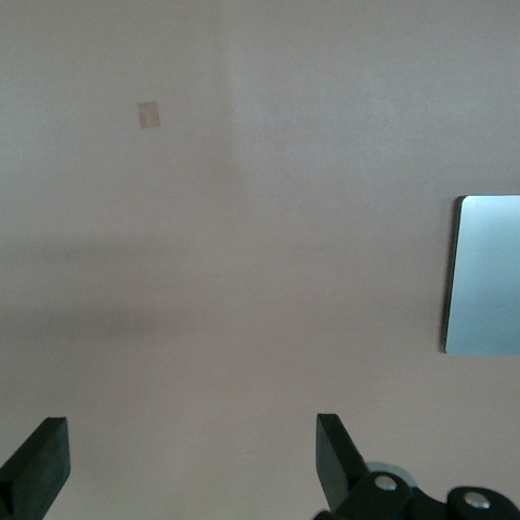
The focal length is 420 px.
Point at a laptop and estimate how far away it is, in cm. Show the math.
Location: (505, 295)
Endpoints: (504, 195), (504, 353)
Size in the image = 353 - 195 = 158 px
True size ≈ 21.0 cm
Distance from the camera = focal length · true size / size in the image = 420 · 21.0 / 158 = 55.8 cm
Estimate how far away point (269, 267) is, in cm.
54.1
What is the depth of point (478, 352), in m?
0.556
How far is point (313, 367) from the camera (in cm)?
57.0
